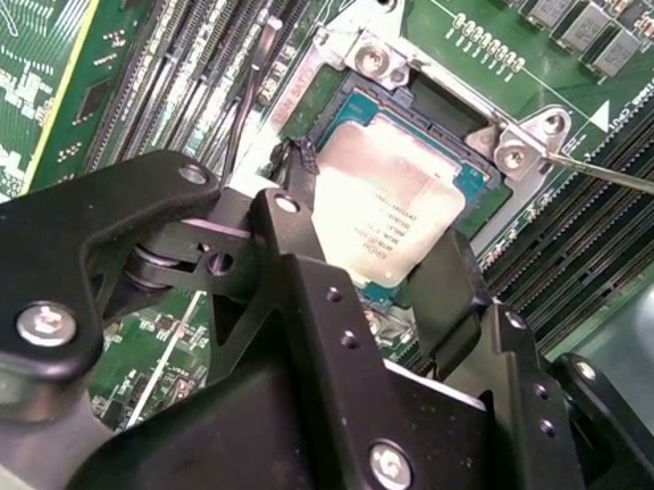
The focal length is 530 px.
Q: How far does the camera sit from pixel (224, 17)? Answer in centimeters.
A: 13.3 cm
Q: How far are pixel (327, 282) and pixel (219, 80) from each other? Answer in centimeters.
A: 7.8 cm
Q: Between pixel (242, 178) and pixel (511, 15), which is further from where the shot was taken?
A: pixel (242, 178)
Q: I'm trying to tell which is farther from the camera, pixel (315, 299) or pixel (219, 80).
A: pixel (219, 80)
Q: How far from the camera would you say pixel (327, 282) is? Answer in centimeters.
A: 8.9 cm
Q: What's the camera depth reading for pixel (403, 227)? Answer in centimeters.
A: 15.3 cm
